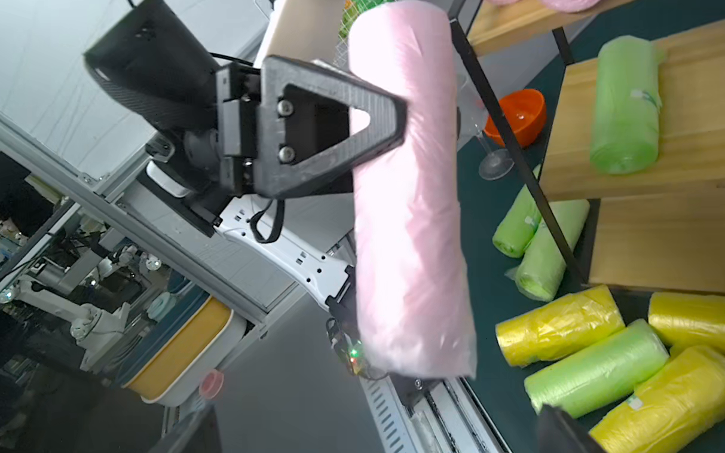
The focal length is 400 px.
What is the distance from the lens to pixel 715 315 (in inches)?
14.68

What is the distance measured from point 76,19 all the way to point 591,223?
2.544 ft

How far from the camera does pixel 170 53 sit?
0.784 ft

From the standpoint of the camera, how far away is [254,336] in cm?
85.1

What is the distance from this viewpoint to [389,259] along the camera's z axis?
0.166 meters

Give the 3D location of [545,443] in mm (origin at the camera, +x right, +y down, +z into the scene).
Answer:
(41, 44, 90)

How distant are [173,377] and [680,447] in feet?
2.671

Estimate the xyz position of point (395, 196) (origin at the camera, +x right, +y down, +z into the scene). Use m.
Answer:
(0.014, -0.012, 0.168)

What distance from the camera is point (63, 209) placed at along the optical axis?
724 millimetres

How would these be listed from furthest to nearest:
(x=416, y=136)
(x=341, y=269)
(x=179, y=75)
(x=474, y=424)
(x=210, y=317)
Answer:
(x=210, y=317) > (x=341, y=269) > (x=474, y=424) > (x=179, y=75) > (x=416, y=136)

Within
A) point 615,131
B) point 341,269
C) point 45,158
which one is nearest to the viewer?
point 615,131

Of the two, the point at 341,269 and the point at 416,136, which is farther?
the point at 341,269

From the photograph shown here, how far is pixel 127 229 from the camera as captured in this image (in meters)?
0.700

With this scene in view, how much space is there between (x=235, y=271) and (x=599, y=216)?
0.647 metres

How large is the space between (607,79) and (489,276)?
29.8cm

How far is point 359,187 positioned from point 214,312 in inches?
28.43

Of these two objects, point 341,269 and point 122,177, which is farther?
point 122,177

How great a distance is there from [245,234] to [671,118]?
477 mm

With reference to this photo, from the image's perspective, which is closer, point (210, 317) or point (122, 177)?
point (122, 177)

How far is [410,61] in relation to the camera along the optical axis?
0.172m

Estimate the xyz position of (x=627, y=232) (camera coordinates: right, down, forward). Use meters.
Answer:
(0.334, 0.006, 0.502)

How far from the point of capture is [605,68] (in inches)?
15.63

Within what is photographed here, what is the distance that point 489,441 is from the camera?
467 mm
